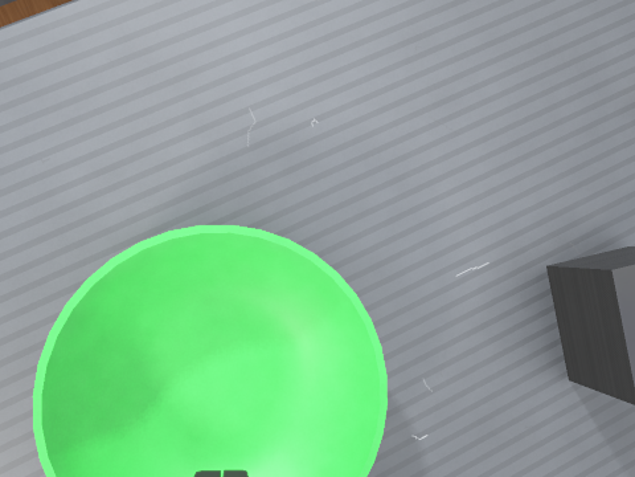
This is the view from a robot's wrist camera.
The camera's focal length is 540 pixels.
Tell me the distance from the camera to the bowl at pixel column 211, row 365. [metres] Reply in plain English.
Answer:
Depth: 0.235 meters.
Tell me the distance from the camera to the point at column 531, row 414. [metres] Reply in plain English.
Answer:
Depth: 0.270 meters.
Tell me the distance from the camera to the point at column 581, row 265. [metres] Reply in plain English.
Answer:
Depth: 0.254 meters.
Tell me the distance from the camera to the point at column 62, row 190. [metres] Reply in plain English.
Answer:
Depth: 0.227 meters.
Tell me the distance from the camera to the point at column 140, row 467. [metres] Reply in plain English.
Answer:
Depth: 0.222 meters.
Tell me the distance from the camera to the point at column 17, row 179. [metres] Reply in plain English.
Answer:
Depth: 0.223 meters.
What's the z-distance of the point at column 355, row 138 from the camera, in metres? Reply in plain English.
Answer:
Depth: 0.253 meters.
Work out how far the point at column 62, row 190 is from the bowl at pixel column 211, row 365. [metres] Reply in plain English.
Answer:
Somewhere around 0.098 meters.
